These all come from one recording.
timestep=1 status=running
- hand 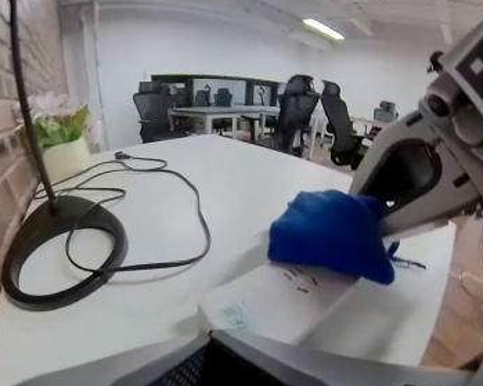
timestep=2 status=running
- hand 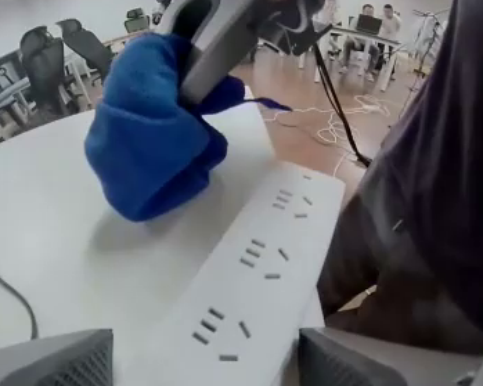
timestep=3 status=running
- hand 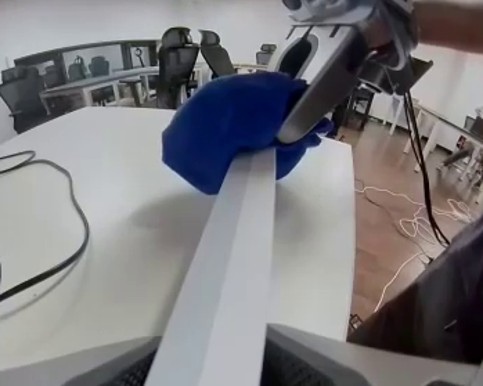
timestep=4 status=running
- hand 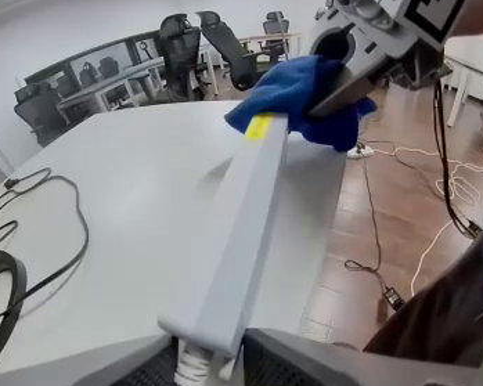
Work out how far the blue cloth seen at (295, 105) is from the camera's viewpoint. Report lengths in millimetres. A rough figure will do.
191 millimeters
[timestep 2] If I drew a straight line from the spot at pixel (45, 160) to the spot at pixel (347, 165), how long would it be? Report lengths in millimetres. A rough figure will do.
1631 millimeters
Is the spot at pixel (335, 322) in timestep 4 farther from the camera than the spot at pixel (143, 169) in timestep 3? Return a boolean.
True
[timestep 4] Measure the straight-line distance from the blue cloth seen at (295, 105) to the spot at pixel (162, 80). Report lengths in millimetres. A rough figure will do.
3902 millimeters
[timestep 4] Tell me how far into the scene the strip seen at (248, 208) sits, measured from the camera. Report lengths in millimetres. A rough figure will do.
122 millimeters
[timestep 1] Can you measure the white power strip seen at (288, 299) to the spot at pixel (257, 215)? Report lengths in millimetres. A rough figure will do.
160 millimeters
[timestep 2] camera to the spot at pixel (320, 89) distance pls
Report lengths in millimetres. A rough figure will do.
2589 millimeters
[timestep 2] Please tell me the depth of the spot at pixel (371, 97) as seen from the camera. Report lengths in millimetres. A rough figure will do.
2589 millimeters
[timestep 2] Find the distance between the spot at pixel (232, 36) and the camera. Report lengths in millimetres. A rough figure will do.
124 millimeters
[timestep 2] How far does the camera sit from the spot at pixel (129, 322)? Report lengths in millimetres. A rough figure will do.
99 millimeters
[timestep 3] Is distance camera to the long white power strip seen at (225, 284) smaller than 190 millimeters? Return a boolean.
True
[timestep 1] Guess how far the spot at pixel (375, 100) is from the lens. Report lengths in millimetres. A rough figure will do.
4077 millimeters
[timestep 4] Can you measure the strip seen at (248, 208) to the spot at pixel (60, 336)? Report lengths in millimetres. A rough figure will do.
172 millimeters
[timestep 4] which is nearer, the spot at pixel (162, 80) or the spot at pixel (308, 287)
The spot at pixel (308, 287)
